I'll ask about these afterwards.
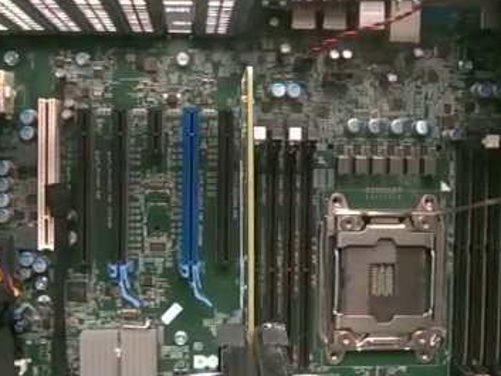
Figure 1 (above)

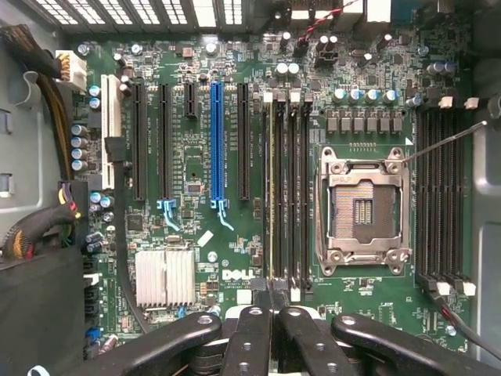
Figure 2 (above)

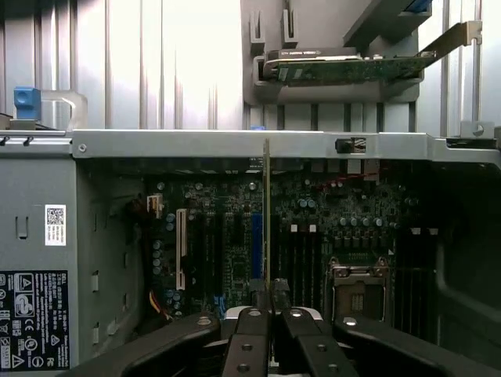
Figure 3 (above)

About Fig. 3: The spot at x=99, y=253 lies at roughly 9.0 inches from the camera.
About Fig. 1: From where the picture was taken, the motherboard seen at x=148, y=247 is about 13.0 inches away.
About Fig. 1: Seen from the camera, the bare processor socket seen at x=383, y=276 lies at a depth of 13.5 inches.
